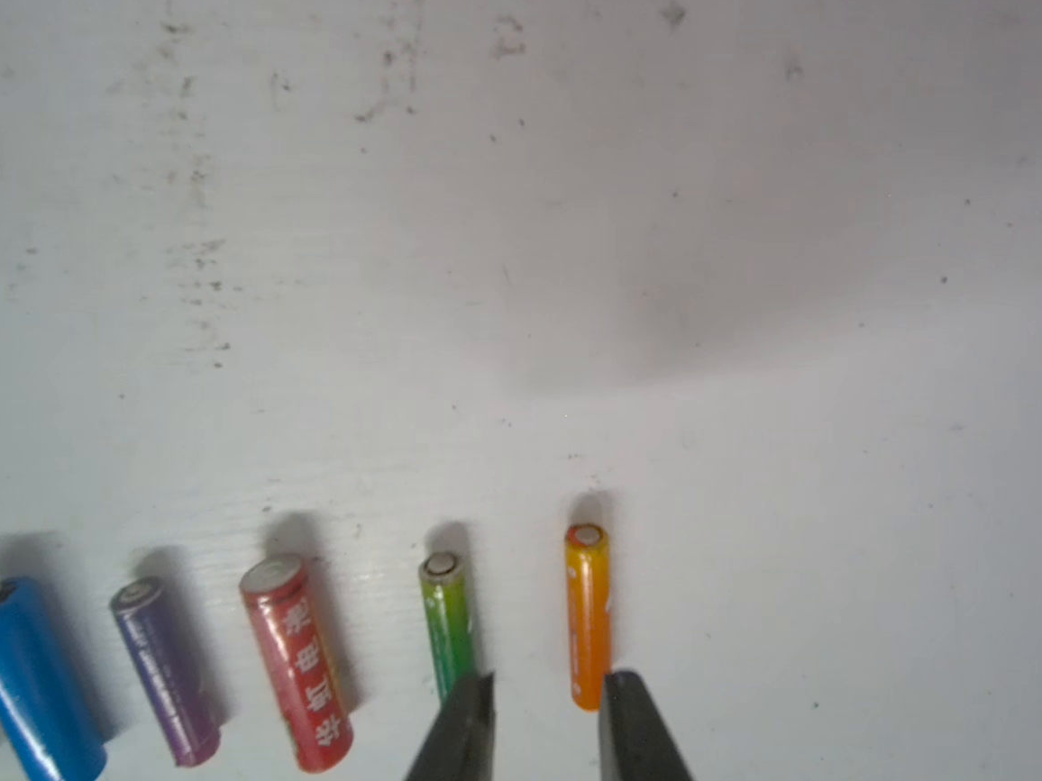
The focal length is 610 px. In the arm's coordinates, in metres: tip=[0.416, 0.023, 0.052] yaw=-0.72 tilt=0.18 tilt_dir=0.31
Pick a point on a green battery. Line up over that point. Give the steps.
Green battery: at (448, 619)
Going straight down, the gripper lands at: (515, 532)
Gap right in the picture ≈ -0.016 m
Gap up in the picture ≈ -0.014 m
Picture right, in the arm's axes = (cos(yaw), sin(yaw)) = (cos(-0.72), sin(-0.72)) = (0.752, -0.659)
Picture up, in the arm's axes = (-sin(yaw), cos(yaw)) = (0.659, 0.752)
Move = gap right × picture right + gap up × picture up = -0.016 × (0.752, -0.659) + (-0.014) × (0.659, 0.752) = (-0.021, 0.000) m
New position = tip + move = (0.416, 0.023) + (-0.021, 0.000) = (0.395, 0.023) m
Length of the move = √((-0.021)² + 0.000²) = 0.021 m
Lined up already (within 0.02 m)? 0.021 ≥ 0.02, so no
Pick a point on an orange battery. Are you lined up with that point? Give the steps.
Orange battery: at (588, 619)
Going straight down, the gripper lands at: (515, 532)
Gap right in the picture ≈ 0.017 m
Gap up in the picture ≈ -0.017 m
Picture right, in the arm's axes = (cos(yaw), sin(yaw)) = (cos(-0.72), sin(-0.72)) = (0.752, -0.659)
Picture up, in the arm's axes = (-sin(yaw), cos(yaw)) = (0.659, 0.752)
Move = gap right × picture right + gap up × picture up = 0.017 × (0.752, -0.659) + (-0.017) × (0.659, 0.752) = (0.002, -0.024) m
New position = tip + move = (0.416, 0.023) + (0.002, -0.024) = (0.418, -0.001) m
Length of the move = √(0.002² + (-0.024)²) = 0.024 m
Lined up (within 0.02 m)? 0.024 ≥ 0.02, so no
